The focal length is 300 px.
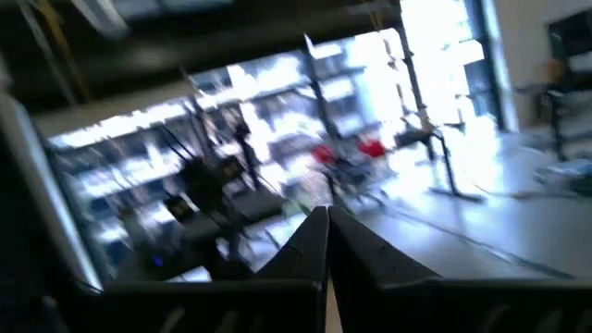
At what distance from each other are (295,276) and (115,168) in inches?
126.53

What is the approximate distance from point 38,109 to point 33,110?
3.5 centimetres

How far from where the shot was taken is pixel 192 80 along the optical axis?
291.2 cm

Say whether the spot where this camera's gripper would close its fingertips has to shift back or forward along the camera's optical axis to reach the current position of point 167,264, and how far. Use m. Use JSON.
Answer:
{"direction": "forward", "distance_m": 1.009}

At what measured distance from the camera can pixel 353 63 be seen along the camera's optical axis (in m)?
3.333

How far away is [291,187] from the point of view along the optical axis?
10.693ft

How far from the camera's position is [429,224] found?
2519 millimetres

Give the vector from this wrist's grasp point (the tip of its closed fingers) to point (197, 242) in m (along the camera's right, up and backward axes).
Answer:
(-0.410, -0.272, -1.054)

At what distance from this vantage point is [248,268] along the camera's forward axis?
822 mm

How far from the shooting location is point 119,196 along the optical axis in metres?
2.800

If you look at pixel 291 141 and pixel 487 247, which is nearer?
pixel 487 247

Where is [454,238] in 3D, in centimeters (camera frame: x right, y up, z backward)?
(114.7, -52.6, -223.5)

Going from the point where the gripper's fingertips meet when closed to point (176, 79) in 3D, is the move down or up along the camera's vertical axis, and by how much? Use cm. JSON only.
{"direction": "up", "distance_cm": 86.6}

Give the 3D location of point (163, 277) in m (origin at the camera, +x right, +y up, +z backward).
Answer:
(-0.500, -0.398, -1.090)

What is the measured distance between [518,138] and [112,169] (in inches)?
178.51

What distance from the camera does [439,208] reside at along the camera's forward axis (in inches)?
106.56

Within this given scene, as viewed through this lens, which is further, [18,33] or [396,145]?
[396,145]

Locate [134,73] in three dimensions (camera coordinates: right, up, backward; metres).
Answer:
(-1.535, 0.869, -2.762)

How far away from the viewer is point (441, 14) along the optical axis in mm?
3479

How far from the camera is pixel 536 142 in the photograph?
3388mm

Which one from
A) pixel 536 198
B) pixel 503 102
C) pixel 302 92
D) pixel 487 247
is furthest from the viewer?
pixel 503 102

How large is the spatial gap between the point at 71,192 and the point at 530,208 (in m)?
3.831

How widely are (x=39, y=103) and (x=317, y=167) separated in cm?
260.5

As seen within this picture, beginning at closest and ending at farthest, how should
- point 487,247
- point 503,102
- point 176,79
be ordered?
point 487,247
point 176,79
point 503,102

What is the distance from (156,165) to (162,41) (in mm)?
1168

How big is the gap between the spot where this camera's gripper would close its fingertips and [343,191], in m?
3.286
